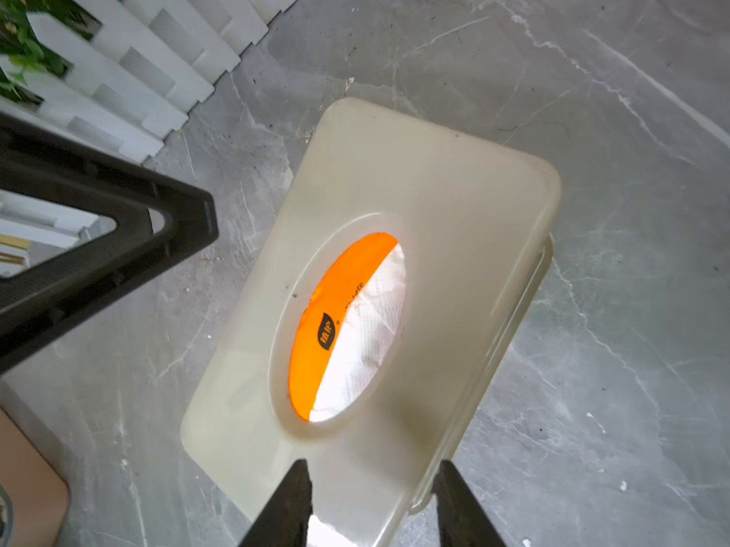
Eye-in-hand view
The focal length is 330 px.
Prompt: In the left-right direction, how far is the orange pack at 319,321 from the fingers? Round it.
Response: The left/right displacement of the orange pack at 319,321 relative to the tool tip is 1 in to the left.

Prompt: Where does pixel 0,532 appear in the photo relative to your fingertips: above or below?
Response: In the photo, pixel 0,532 is below the fingertips.

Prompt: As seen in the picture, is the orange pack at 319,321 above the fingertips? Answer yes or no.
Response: Yes.

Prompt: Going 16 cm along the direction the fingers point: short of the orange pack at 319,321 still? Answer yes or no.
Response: no

